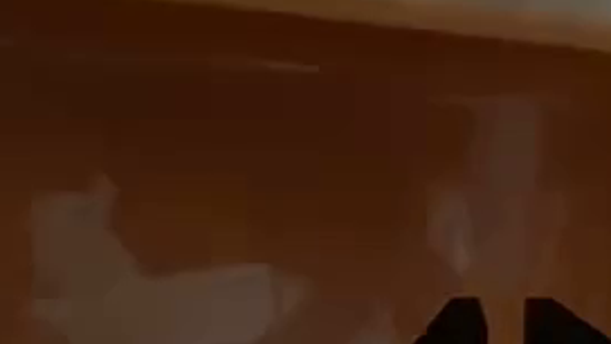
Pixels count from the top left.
Relative to the camera, the surface at (86, 205) sits at a depth of 4.7 inches.
From the look of it, the surface at (468, 219) is 5.2 inches from the camera.
The scene depth at the surface at (562, 149) is 5.2 inches.
Between the surface at (564, 333) and the surface at (277, 120), the one that comes first in depth is the surface at (564, 333).
The range from the camera to the surface at (75, 255) is 4.8 inches.
